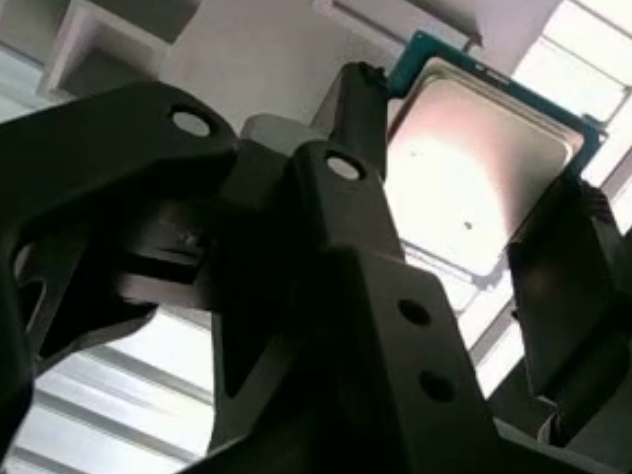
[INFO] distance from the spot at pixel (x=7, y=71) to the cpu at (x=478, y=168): 24 centimetres.
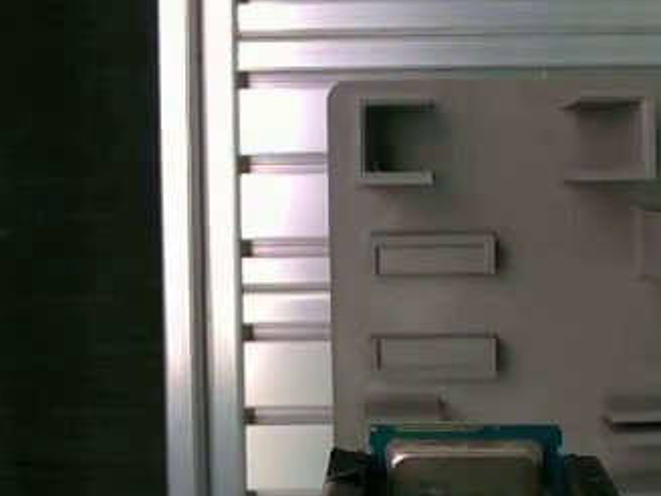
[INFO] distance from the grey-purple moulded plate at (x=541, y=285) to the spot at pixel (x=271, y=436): 15 centimetres.
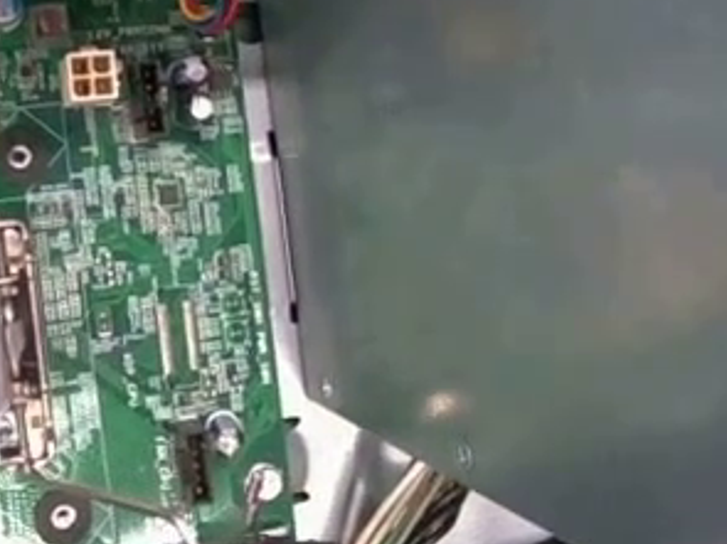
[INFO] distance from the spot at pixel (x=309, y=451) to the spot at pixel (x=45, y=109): 10 centimetres.
